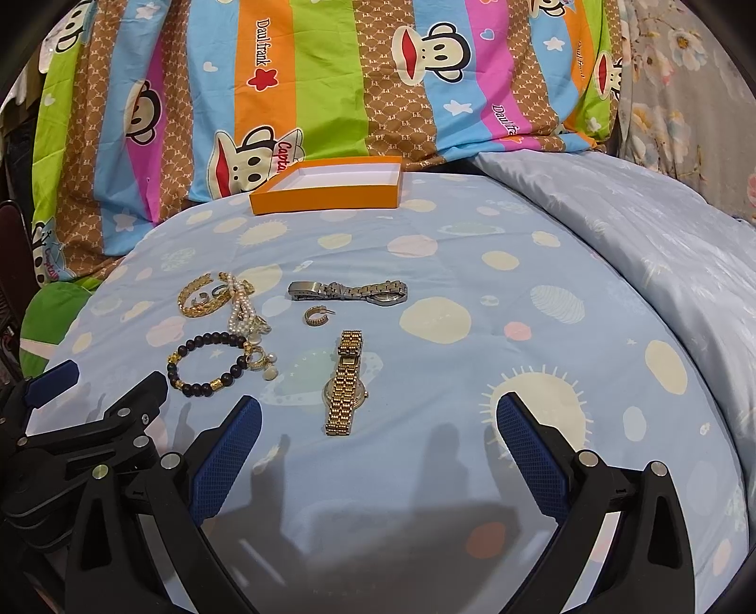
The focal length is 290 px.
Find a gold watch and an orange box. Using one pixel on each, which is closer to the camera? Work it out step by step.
Gold watch: pixel (346, 381), depth ≈ 15.9 cm
Orange box: pixel (331, 187), depth ≈ 34.8 cm
Depths: 15.9 < 34.8
Closer to the camera: gold watch
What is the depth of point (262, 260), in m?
0.276
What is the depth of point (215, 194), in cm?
50.4
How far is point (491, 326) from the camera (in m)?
0.189
